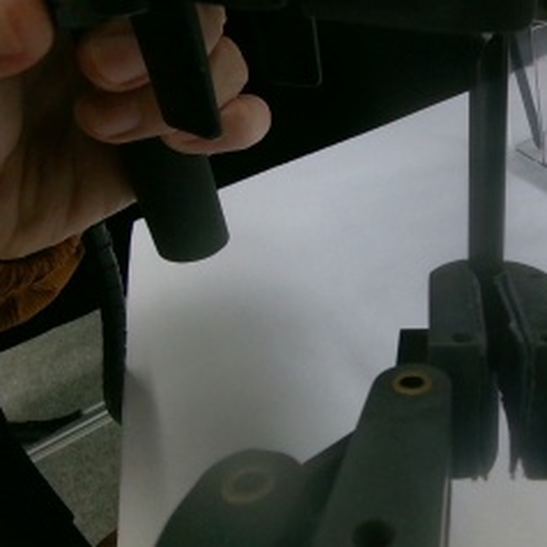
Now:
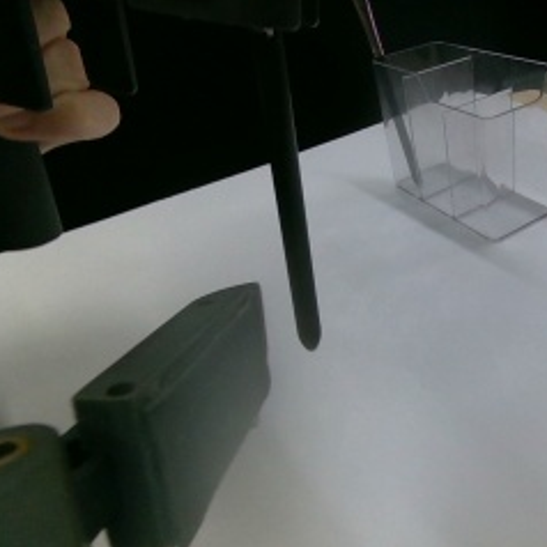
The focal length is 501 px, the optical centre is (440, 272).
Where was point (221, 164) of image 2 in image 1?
[331, 129]
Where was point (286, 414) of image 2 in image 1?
hidden
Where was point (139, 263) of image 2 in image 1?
[261, 230]
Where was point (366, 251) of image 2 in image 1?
hidden
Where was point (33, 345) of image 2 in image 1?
[172, 308]
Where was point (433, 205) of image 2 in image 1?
out of view
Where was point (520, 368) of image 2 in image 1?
out of view
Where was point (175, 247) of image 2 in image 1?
[294, 214]
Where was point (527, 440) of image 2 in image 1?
out of view
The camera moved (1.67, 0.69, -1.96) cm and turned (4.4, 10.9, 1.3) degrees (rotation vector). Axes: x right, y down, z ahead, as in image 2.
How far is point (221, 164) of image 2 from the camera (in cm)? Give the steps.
Same point in image 1: (331, 129)
Lens distortion: small
With the camera's turn undone = (331, 129) rotated by (-4.4, -10.9, -1.3) degrees = (226, 166)
Shift in x = 226 - 221 = 5 px, too small to triangulate
Estimated depth ≈ 75.2 cm
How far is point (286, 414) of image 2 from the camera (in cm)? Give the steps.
Same point in image 1: hidden, so can't triangulate
Estimated depth ≈ 23.7 cm
